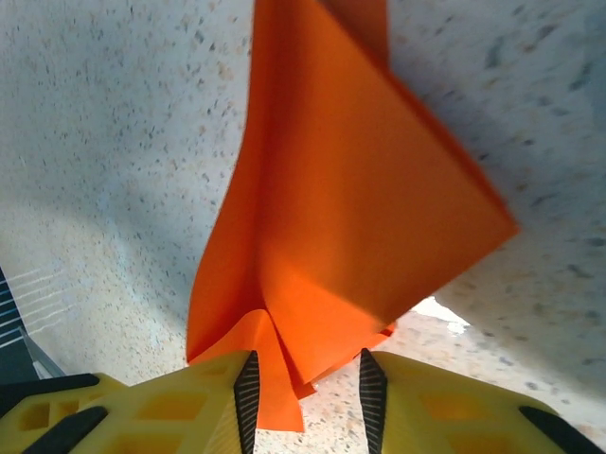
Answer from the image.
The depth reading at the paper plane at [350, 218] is 10.1 cm.
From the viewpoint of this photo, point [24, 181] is 33.8 cm away.
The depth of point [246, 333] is 13.3 cm.
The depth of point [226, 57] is 12.4 cm.
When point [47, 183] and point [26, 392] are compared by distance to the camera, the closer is point [26, 392].
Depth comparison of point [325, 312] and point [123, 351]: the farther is point [123, 351].
